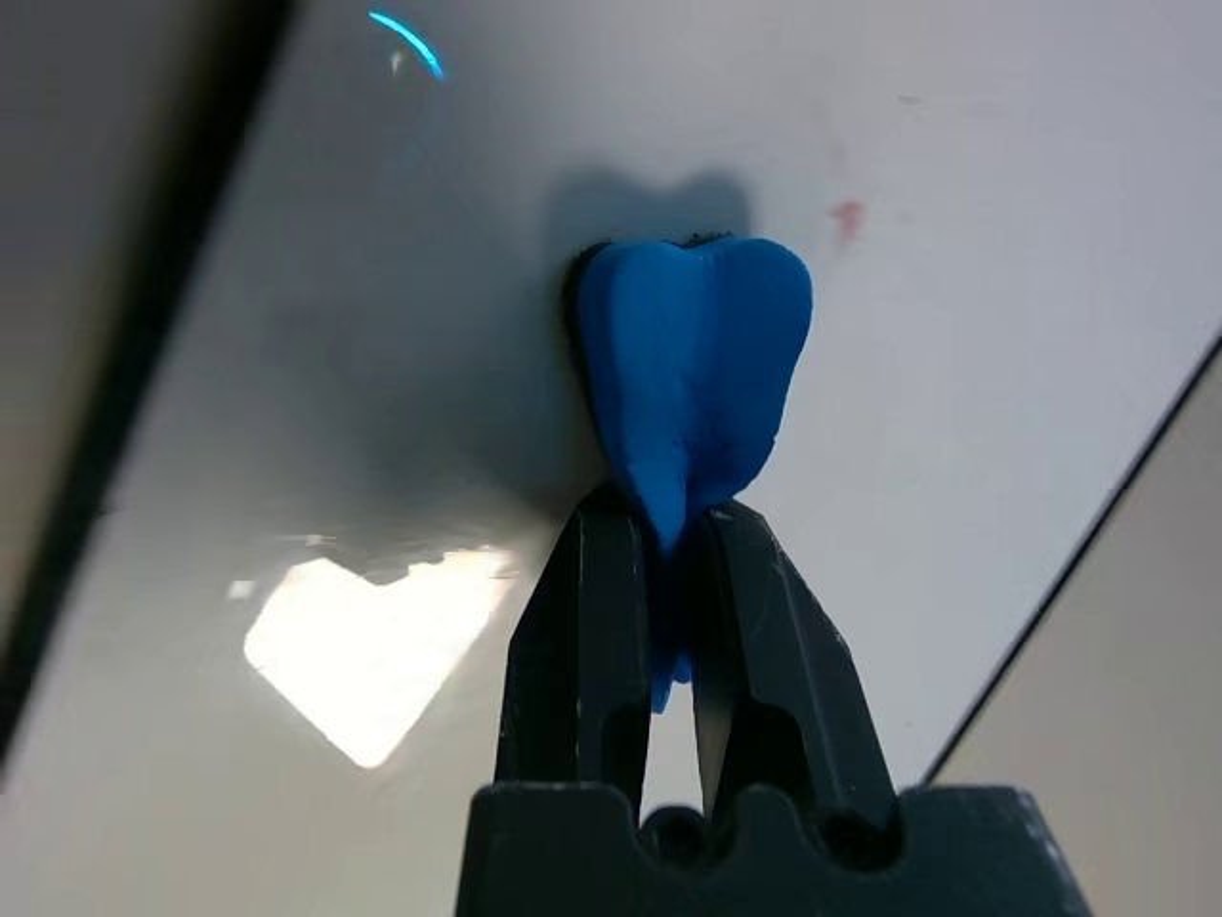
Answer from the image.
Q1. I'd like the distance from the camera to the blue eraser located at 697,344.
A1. 0.108 m

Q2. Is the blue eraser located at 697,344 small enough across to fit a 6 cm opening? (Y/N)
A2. Y

